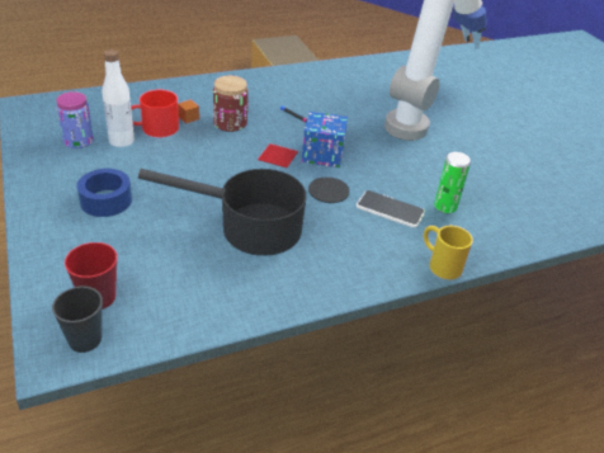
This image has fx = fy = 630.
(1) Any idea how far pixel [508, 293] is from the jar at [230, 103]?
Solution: Approximately 1.18 metres.
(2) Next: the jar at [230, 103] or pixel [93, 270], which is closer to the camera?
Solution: Pixel [93, 270] is nearer.
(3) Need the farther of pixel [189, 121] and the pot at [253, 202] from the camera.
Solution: The more distant is pixel [189, 121].
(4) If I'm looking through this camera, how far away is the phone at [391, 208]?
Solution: It's roughly 1.39 metres from the lens.
